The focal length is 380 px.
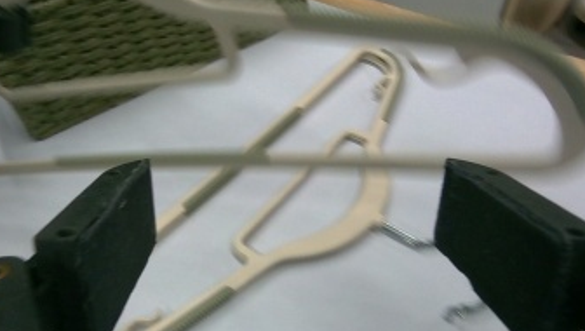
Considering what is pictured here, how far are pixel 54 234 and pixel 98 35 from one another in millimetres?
347

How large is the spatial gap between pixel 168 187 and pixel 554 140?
12.63 inches

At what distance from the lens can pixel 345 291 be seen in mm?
238

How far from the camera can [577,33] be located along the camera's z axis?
5.386 ft

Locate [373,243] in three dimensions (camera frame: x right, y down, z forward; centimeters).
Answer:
(5.4, 5.2, 26.2)

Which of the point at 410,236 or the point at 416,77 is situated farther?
the point at 416,77

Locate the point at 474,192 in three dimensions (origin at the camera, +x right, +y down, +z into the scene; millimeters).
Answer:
(41, 6, 89)

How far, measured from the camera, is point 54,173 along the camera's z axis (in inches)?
12.74

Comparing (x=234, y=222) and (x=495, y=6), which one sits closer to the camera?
(x=234, y=222)

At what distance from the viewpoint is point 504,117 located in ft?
1.150

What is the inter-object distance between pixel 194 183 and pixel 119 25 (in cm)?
18.1

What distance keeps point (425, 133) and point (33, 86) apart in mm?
358

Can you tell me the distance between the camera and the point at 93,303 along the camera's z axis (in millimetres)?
65

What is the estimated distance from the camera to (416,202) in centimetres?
28.5

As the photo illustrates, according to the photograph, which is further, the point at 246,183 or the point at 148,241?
the point at 246,183

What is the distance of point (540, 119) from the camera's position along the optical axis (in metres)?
0.347

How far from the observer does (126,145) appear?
1.141 feet
